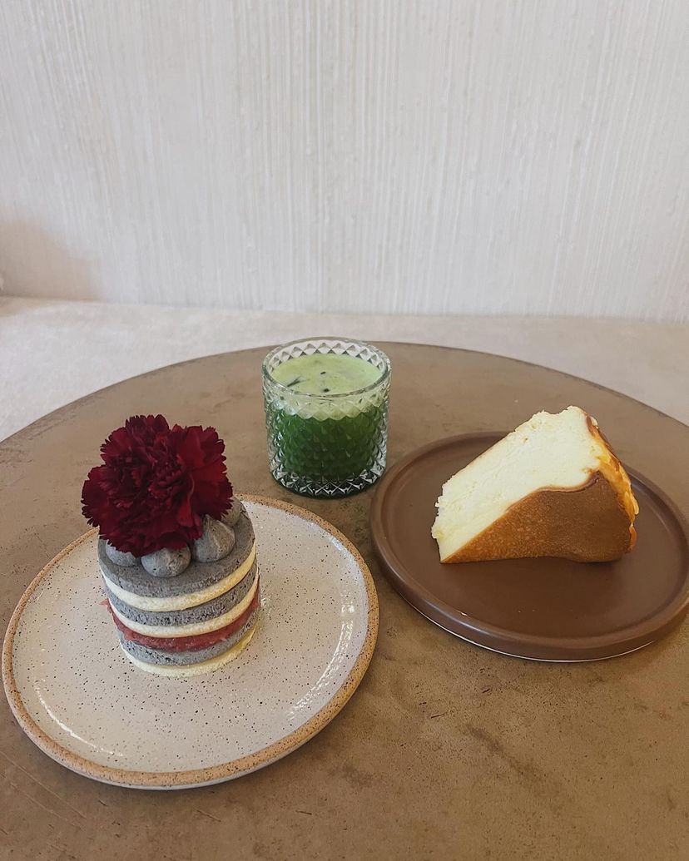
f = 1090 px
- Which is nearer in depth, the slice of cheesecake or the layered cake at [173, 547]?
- The layered cake.
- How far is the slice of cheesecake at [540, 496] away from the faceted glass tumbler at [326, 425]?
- 141 millimetres.
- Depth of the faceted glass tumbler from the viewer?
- 668 millimetres.
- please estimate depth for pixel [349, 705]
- 539 millimetres.
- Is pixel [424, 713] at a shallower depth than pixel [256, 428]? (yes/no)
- Yes.
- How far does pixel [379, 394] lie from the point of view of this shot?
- 678 millimetres.
